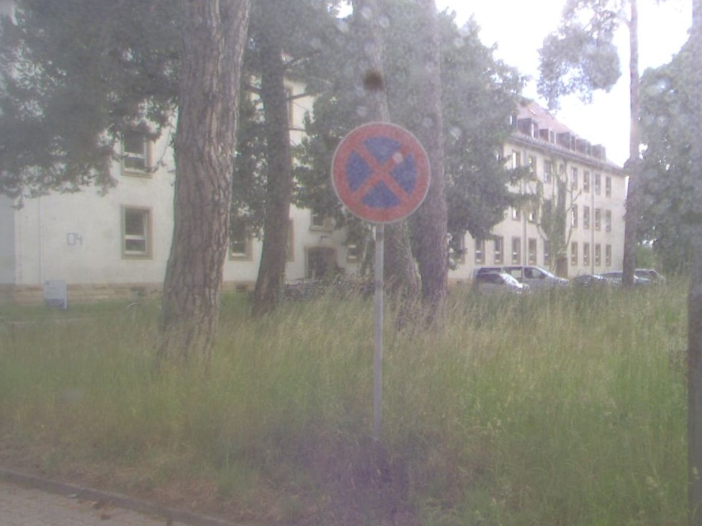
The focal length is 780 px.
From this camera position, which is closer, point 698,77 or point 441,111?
point 698,77

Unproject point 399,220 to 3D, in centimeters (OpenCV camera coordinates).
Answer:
(30, -25, 469)

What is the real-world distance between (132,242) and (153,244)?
1779mm

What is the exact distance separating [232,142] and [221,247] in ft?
3.40

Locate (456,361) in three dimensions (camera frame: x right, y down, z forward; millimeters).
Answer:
(752, 671, 5436)

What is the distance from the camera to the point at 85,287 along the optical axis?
33837mm

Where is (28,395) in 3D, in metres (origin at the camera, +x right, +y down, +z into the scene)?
(-2.62, 1.06, 6.88)

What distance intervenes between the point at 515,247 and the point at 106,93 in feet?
184

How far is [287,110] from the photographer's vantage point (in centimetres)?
1856

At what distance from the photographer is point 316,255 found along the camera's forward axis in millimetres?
45438

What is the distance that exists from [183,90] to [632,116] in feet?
90.2

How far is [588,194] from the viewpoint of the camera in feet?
245

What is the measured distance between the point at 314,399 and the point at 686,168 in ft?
149

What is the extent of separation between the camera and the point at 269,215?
15032 millimetres

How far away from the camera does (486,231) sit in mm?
29615

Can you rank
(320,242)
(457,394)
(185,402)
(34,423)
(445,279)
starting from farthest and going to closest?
(320,242), (445,279), (34,423), (185,402), (457,394)

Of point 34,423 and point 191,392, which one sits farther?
point 34,423

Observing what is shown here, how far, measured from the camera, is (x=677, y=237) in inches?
1973

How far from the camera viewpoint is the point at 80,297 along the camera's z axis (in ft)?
110

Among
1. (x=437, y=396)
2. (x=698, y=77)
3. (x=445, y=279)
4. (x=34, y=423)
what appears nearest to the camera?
(x=698, y=77)

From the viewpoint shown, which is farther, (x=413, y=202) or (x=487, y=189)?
(x=487, y=189)

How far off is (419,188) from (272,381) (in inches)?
85.6

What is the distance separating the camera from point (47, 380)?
6939 mm
